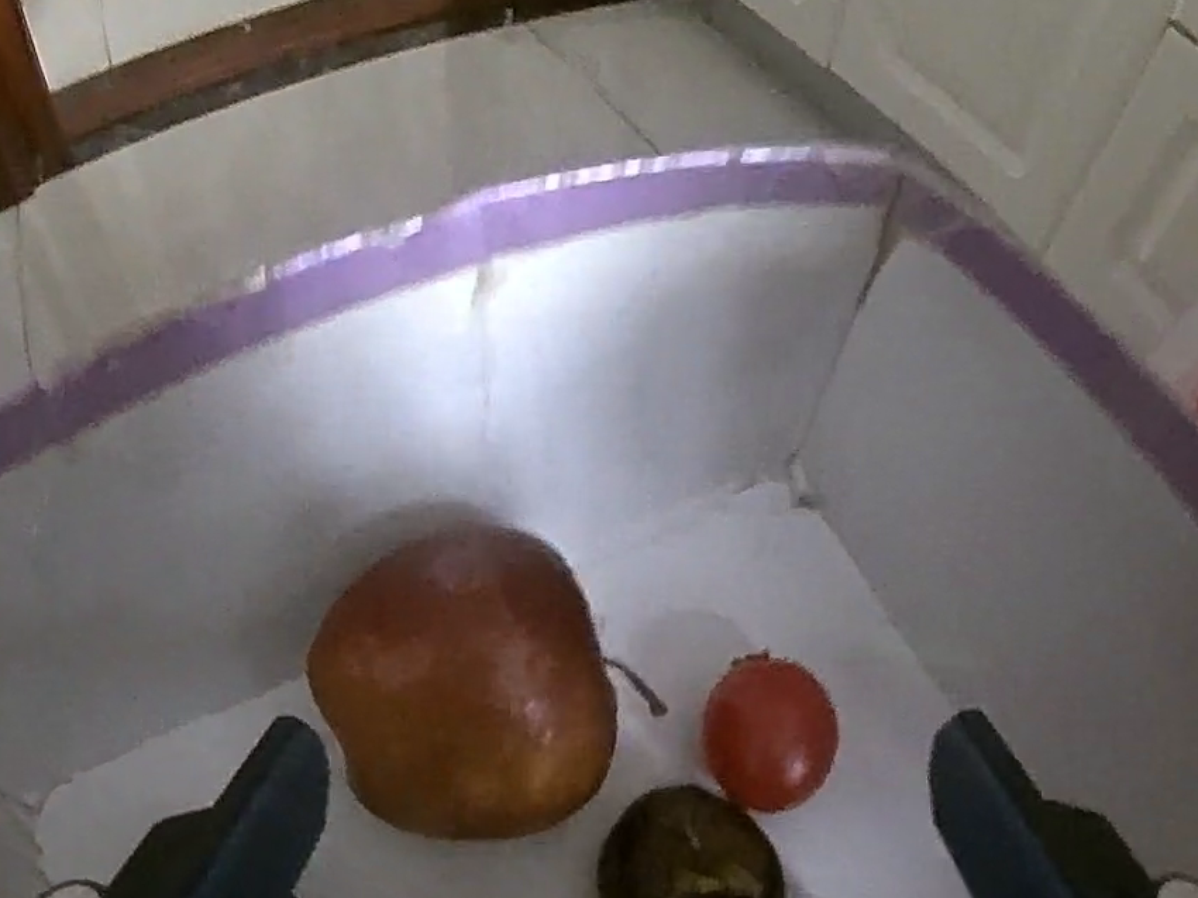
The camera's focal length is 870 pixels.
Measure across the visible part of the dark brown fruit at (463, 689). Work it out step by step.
Real span ~ 6.2 cm
Edges: (414, 541), (512, 836)
Apparent span = sqrt((512 - 414)**2 + (836 - 541)**2) = 311 px
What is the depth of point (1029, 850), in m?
0.08
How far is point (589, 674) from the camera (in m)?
0.17
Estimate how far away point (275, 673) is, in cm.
20.5
